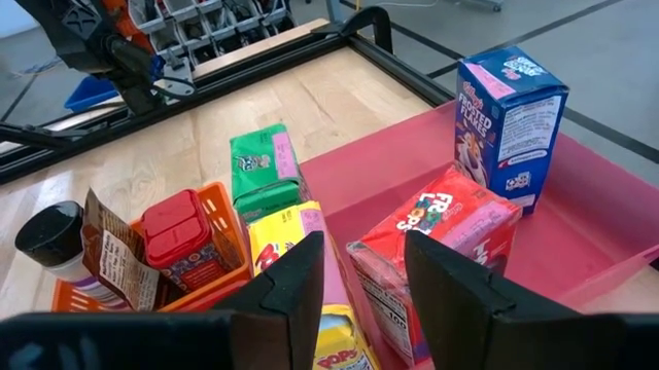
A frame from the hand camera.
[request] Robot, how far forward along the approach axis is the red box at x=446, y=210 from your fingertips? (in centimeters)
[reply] 4.4 cm
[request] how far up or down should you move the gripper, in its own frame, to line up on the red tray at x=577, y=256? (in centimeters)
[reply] down by 7.9 cm
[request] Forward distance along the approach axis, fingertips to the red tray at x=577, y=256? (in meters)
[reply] 0.117 m
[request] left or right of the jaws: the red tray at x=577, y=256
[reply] right
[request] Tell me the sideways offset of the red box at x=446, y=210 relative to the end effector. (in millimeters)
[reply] right by 42 mm
